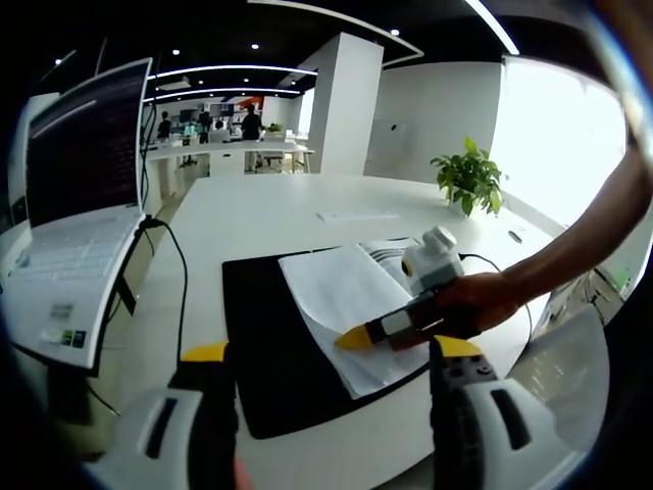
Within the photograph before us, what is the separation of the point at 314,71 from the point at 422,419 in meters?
5.822

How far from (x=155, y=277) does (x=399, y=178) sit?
3436 millimetres

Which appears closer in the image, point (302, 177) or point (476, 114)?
point (302, 177)

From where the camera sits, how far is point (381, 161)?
3.418m

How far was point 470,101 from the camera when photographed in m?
1.852

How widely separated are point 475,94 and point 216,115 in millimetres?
4918

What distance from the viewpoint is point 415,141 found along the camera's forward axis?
2782mm

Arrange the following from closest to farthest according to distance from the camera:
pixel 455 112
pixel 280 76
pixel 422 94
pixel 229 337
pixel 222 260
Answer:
pixel 229 337 < pixel 222 260 < pixel 455 112 < pixel 422 94 < pixel 280 76

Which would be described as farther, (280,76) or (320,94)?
(280,76)

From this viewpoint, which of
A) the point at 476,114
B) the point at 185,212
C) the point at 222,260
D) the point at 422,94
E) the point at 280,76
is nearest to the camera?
the point at 222,260

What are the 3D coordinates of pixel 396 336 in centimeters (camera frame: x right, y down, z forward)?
(7.7, 10.5, 22.4)

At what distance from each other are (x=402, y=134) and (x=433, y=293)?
11.051ft

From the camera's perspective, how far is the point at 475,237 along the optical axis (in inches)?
26.81

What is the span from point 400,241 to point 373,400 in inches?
16.32

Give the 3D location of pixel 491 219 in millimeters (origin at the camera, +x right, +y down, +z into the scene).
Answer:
(918, -143, 965)

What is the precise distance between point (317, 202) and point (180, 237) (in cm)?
46.0

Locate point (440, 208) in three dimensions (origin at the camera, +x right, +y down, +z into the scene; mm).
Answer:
(528, -174, 923)

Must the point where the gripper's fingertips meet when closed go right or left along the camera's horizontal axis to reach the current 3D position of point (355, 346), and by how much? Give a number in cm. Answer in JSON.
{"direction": "right", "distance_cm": 2.8}

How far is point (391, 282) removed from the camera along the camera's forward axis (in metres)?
0.378

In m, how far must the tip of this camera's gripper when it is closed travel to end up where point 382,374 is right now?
0.162

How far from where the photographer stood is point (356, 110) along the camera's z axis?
8.433ft

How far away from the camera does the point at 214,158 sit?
1.925 meters

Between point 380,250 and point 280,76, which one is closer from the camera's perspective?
point 380,250

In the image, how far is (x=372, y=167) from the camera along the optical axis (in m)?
3.653

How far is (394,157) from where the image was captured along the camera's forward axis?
316.1cm

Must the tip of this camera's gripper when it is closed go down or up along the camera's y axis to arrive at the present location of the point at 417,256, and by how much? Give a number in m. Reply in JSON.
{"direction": "up", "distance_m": 0.044}

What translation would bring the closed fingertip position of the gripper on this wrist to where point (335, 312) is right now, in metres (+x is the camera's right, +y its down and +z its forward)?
(0.004, 0.043, 0.196)
